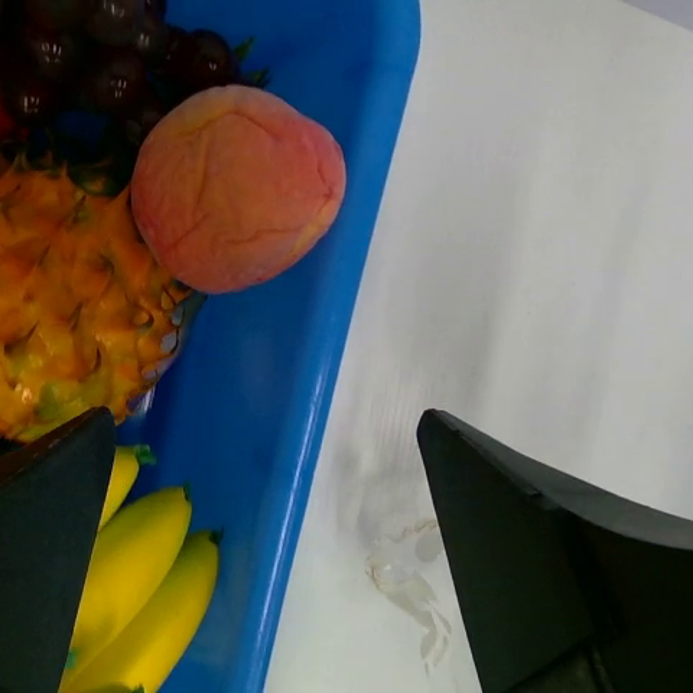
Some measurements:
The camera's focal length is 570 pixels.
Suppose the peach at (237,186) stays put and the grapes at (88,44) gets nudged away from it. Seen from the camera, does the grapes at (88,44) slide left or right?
Left.
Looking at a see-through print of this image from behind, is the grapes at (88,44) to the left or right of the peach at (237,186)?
Right.
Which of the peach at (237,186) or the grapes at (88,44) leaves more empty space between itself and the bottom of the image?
The grapes.
